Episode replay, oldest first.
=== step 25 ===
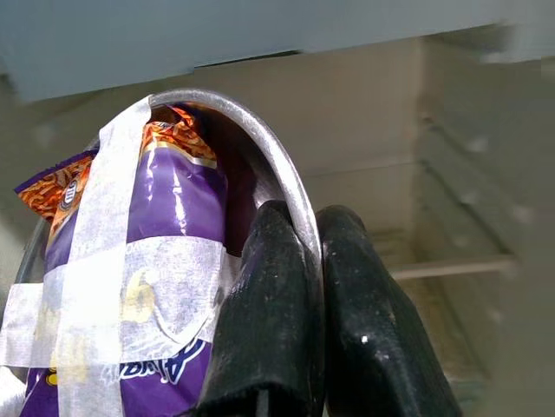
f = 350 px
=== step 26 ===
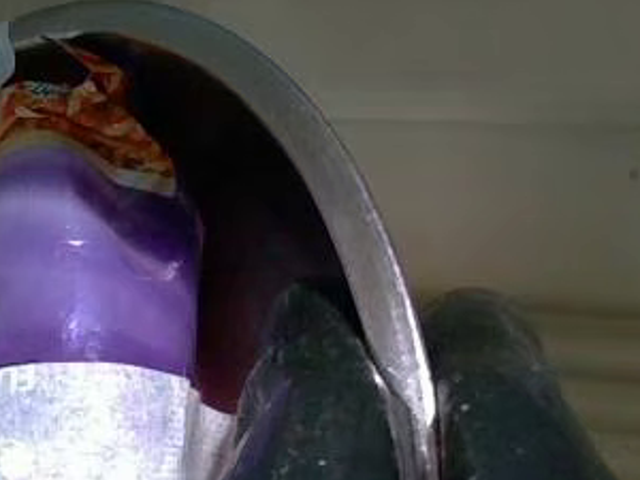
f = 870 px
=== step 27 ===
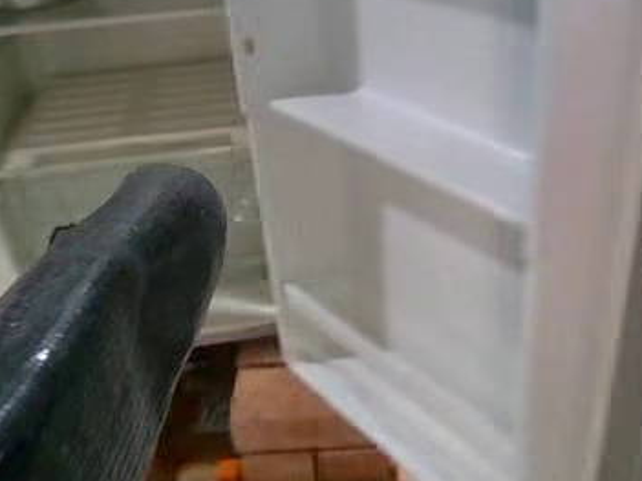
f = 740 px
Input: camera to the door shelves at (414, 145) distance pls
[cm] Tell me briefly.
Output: Around 55.4 cm.
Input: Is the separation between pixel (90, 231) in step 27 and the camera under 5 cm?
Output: No.
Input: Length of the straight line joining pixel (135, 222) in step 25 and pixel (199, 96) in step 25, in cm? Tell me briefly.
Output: Just about 4.7 cm.
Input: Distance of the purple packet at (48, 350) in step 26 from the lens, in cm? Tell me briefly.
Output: 10.3 cm, roughly.
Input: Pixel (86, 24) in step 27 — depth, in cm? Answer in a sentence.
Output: The camera is 83.7 cm from pixel (86, 24) in step 27.
